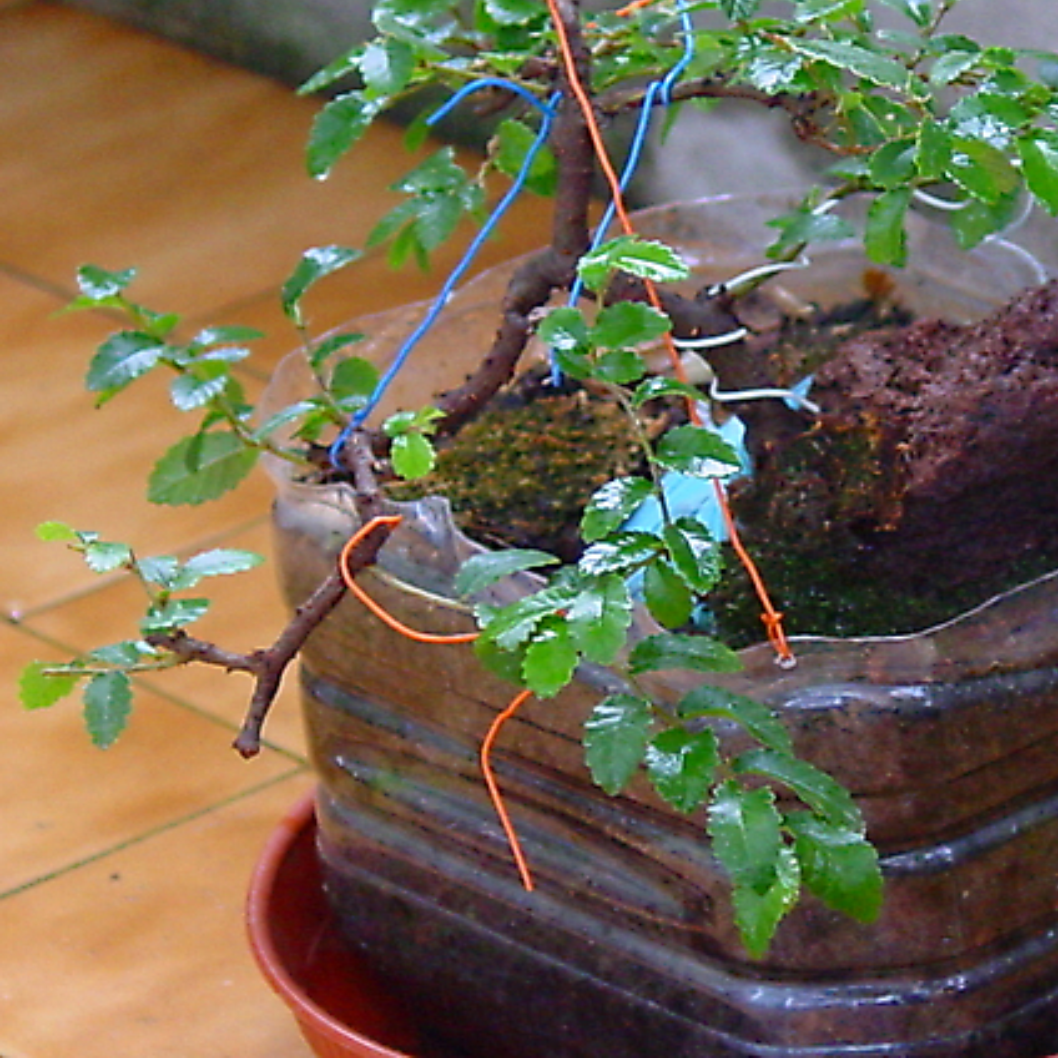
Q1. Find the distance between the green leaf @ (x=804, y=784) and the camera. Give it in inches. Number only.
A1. 21.1

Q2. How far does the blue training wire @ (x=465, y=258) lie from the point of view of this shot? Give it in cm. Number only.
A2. 63.4

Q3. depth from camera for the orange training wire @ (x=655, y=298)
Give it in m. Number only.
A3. 0.612

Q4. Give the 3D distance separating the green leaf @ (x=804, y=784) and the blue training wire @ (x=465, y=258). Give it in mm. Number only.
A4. 147

